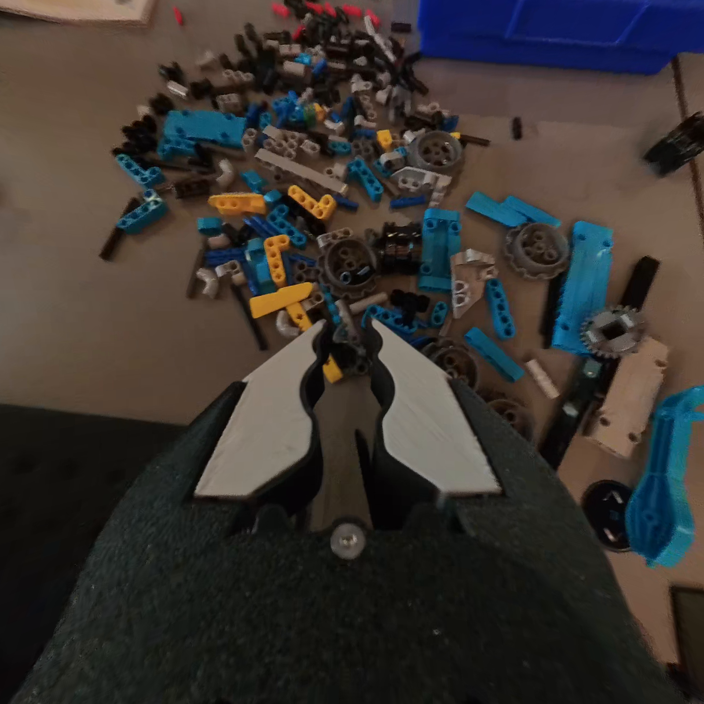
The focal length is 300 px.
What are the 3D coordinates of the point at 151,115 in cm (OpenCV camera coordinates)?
(-14.8, -17.5, 21.8)

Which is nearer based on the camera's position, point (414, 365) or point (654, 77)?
point (414, 365)

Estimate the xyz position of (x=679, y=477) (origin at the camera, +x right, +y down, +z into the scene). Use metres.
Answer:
(0.162, 0.062, 0.146)

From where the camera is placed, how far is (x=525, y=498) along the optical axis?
6.2 cm

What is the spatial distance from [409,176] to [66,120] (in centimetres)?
25.7

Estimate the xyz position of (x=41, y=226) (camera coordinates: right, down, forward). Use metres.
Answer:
(-0.208, -0.084, 0.198)

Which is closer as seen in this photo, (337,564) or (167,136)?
(337,564)

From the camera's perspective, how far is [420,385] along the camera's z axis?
0.092 meters

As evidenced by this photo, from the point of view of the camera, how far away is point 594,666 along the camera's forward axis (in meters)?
0.039

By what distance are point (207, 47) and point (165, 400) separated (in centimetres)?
28.1

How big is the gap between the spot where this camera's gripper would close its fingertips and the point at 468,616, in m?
0.123

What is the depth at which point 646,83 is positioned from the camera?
0.758 ft

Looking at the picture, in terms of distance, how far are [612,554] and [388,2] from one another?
429mm

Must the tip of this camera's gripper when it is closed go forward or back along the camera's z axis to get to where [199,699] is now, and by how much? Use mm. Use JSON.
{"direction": "back", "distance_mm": 116}

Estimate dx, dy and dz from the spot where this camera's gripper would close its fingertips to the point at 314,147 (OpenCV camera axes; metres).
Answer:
(-0.025, -0.129, 0.056)

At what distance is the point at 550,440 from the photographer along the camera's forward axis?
162 mm

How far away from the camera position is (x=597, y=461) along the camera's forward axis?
0.166 metres

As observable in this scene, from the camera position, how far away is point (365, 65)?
0.221 metres

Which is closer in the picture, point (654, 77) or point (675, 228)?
point (675, 228)

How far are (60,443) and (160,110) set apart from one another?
23.4 cm

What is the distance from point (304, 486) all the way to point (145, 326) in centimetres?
16.8

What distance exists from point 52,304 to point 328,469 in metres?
0.200

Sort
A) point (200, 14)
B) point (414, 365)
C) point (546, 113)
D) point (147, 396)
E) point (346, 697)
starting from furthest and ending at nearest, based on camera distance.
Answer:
point (200, 14)
point (546, 113)
point (147, 396)
point (414, 365)
point (346, 697)

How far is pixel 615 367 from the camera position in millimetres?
171

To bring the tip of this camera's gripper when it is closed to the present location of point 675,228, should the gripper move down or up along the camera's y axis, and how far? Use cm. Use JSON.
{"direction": "up", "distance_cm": 6.9}

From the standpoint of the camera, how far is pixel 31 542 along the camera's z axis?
0.138 metres

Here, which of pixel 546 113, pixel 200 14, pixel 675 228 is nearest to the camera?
pixel 675 228
